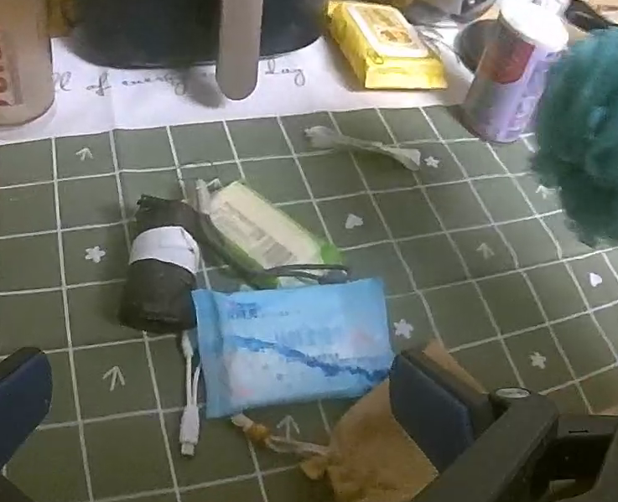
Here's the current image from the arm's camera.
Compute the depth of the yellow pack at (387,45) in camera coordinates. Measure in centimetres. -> Depth: 57 centimetres.
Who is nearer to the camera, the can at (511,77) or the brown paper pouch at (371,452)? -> It's the brown paper pouch.
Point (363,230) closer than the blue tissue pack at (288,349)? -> no
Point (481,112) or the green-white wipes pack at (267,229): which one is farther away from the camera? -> I think point (481,112).
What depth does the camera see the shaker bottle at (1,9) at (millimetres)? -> Roughly 367 millimetres.
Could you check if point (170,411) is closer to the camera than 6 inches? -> no
